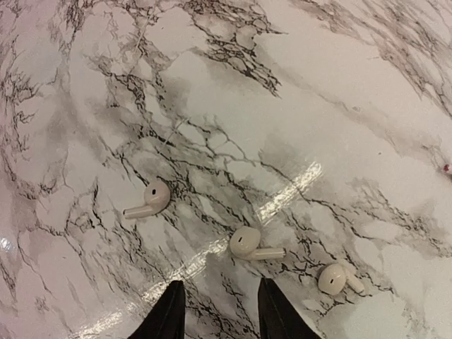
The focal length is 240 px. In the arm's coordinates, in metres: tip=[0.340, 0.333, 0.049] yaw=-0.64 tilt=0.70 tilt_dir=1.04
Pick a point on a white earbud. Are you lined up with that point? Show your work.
White earbud: at (244, 243)
Spot straight below the gripper: (228, 274)
Offset right in the picture ≈ 0.009 m
Offset up in the picture ≈ 0.018 m
Picture right, in the arm's axes = (cos(yaw), sin(yaw)) = (cos(-0.64), sin(-0.64)) = (0.802, -0.597)
Picture up, in the arm's axes = (-sin(yaw), cos(yaw)) = (0.597, 0.802)
Move = offset right × picture right + offset up × picture up = 0.009 × (0.802, -0.597) + 0.018 × (0.597, 0.802) = (0.018, 0.009) m
New position = tip + move = (0.340, 0.333) + (0.018, 0.009) = (0.358, 0.342) m
Length of the move = √(0.018² + 0.009²) = 0.02012 m
Lined up (within 0.02 m)? 0.02012 ≥ 0.02, so no
